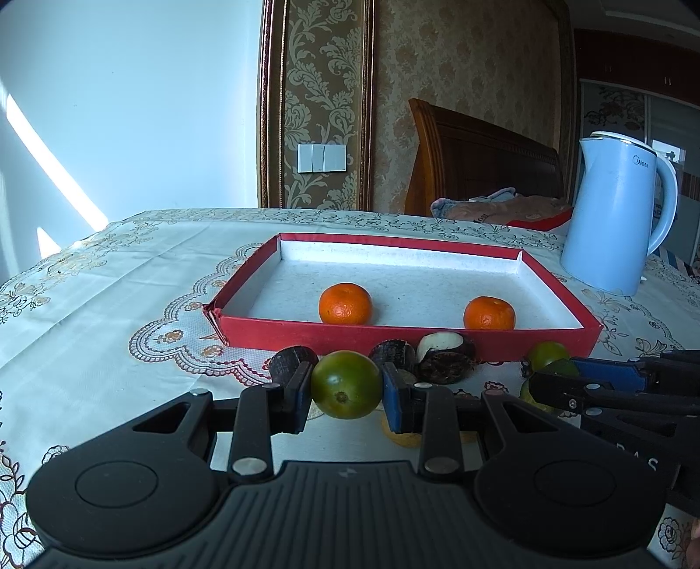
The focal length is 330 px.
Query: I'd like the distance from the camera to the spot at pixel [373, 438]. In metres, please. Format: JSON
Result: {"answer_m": 0.173}
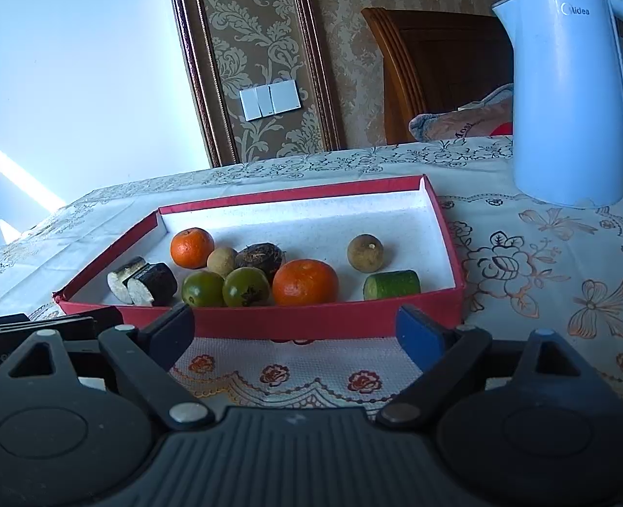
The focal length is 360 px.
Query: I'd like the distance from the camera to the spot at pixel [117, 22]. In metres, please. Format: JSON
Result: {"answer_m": 0.734}
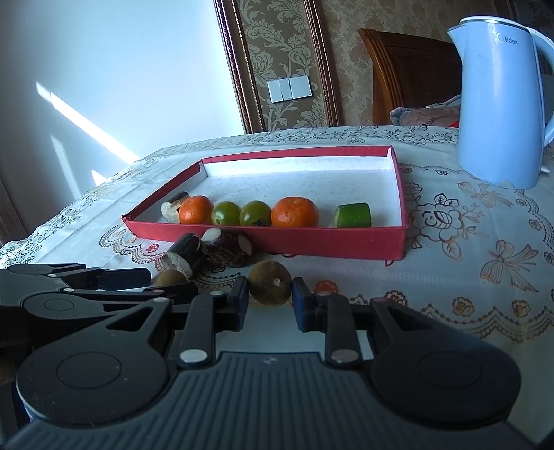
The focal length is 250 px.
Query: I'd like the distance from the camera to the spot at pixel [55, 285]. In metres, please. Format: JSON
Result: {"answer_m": 0.120}
